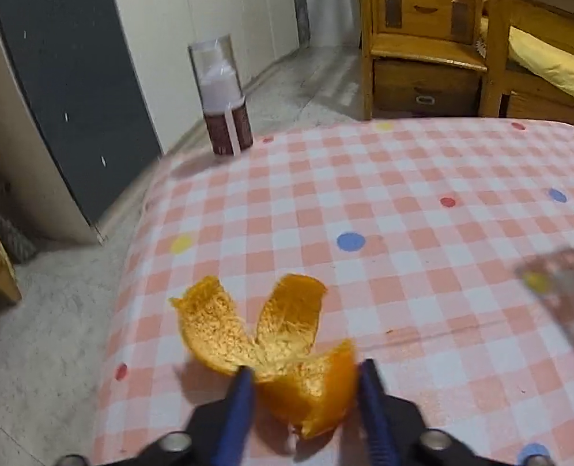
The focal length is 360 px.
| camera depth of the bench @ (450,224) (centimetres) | 19 |
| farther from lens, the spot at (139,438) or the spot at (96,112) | spot at (96,112) |
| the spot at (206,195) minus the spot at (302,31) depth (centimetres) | -194 |
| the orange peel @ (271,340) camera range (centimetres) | 12 |
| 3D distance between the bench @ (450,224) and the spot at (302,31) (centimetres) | 244 |
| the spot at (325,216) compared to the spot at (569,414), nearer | spot at (569,414) |
